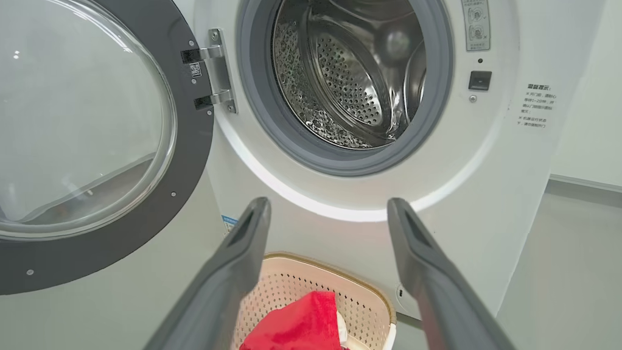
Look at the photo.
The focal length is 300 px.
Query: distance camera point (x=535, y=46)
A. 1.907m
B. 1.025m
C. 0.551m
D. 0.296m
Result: D
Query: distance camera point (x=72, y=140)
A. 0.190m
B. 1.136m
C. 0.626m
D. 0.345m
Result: D
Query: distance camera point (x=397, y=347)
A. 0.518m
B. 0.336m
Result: A
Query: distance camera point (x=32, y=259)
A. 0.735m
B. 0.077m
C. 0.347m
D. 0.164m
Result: C
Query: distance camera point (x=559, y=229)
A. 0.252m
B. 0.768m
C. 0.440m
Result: B
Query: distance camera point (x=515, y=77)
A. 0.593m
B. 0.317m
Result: B
